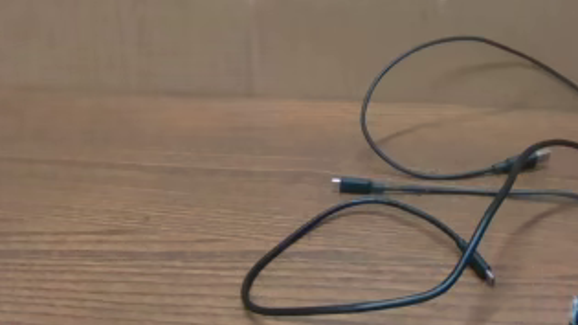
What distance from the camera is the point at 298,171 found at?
509 mm

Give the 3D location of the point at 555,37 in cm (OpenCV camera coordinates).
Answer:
(25.6, -12.0, 57.0)

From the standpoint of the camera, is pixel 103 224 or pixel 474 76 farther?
pixel 474 76

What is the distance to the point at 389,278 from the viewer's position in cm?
38.7

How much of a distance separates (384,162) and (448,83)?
0.477 ft

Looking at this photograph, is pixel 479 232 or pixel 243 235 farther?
pixel 243 235

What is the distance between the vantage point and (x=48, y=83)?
27.58 inches

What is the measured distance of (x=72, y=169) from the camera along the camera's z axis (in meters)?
0.526

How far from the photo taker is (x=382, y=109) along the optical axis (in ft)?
2.025

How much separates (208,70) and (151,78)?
0.070 m

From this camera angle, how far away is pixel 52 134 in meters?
0.593

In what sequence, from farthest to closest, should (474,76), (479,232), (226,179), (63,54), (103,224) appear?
(63,54)
(474,76)
(226,179)
(103,224)
(479,232)

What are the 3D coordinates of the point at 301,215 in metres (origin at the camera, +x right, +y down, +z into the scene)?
(0.009, 0.039, 0.453)

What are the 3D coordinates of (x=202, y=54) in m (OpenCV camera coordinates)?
(-0.095, -0.119, 0.647)

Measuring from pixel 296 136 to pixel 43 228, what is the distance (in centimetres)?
23.9

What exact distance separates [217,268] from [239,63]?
301mm

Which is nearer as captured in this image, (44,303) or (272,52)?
(44,303)

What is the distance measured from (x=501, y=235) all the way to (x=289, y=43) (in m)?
0.305

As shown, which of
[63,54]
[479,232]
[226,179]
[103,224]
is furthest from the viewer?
[63,54]

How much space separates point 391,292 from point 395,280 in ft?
0.040

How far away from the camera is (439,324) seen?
1.156ft

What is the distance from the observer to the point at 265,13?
61.3 centimetres

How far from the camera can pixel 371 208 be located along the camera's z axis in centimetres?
45.7
